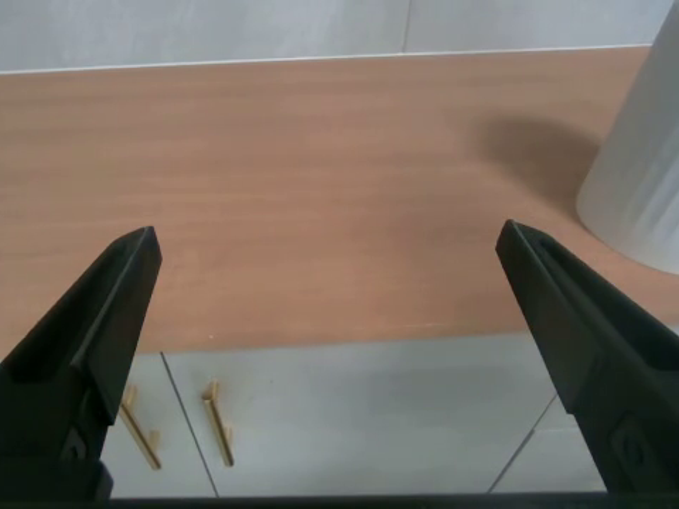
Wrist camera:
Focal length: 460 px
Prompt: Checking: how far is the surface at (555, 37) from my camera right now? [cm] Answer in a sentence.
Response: The distance between the lens and the surface at (555, 37) is 85.8 cm.

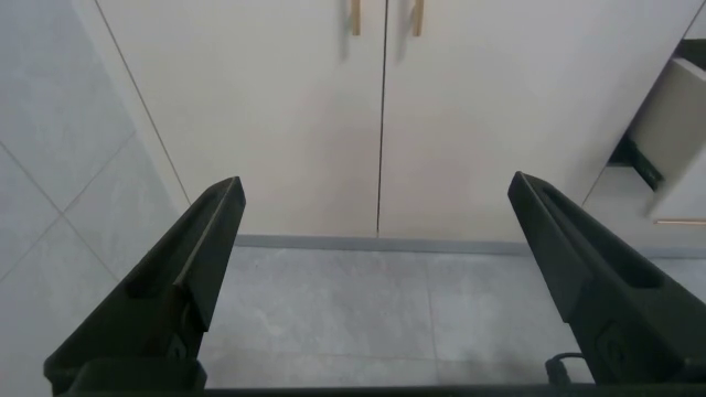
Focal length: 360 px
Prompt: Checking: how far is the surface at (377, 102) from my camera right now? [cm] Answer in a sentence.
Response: The distance between the lens and the surface at (377, 102) is 59.7 cm.

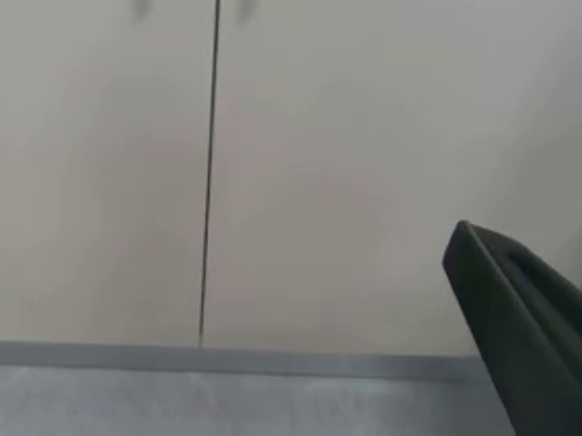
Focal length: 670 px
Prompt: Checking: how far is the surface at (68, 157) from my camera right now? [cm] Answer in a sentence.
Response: The distance between the lens and the surface at (68, 157) is 63.0 cm.

